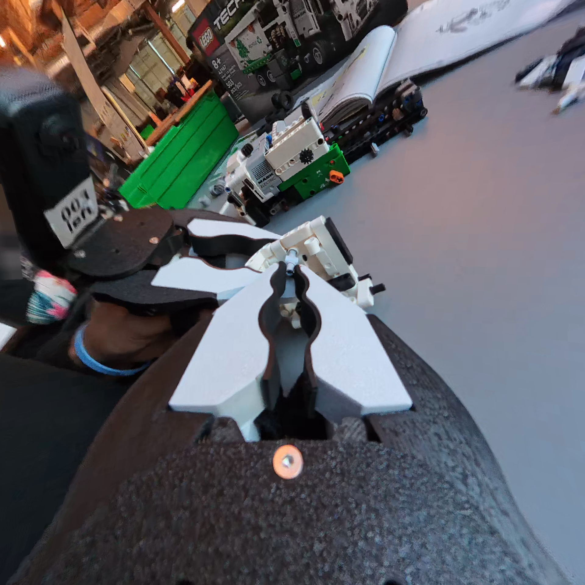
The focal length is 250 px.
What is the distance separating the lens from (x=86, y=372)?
0.654ft

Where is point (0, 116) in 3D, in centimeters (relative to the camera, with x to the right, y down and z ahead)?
(-11.3, -6.8, 9.5)

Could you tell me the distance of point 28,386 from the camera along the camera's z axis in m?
0.173

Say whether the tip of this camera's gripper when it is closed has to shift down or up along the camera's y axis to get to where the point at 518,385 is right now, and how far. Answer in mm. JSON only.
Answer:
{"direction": "down", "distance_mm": 54}

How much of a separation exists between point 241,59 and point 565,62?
53.1cm

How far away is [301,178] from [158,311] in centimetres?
19.3

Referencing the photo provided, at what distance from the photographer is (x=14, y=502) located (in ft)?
0.399

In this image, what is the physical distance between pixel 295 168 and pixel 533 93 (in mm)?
184

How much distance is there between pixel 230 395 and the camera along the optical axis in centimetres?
6.6

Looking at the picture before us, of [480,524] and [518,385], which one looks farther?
[518,385]

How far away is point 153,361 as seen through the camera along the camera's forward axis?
0.709 feet

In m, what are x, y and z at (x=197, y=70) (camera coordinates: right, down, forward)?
(-1.611, -3.762, 4.165)

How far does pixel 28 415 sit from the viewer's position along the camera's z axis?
158 millimetres

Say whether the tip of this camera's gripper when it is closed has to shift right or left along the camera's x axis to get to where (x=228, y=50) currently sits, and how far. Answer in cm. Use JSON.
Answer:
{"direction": "left", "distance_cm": 12.4}

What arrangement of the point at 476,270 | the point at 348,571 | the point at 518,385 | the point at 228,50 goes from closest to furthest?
1. the point at 348,571
2. the point at 518,385
3. the point at 476,270
4. the point at 228,50

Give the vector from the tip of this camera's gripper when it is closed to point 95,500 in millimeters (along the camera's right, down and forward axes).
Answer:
(-38, 55, -105)

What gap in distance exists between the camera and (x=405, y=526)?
0.041 metres

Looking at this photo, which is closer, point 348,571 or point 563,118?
point 348,571

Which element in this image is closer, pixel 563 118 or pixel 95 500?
pixel 95 500

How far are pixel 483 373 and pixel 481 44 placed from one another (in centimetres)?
30.8

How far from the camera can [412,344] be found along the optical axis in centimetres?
13.3

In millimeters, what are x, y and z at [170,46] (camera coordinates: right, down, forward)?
(-2454, -4930, 4924)

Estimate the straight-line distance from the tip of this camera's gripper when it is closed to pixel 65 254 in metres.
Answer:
0.143

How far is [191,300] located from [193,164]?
0.539m

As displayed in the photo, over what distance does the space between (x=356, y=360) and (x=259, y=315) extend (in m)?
0.039

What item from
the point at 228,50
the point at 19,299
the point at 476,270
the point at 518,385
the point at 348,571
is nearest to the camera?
the point at 348,571

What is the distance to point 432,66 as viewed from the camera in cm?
24.9
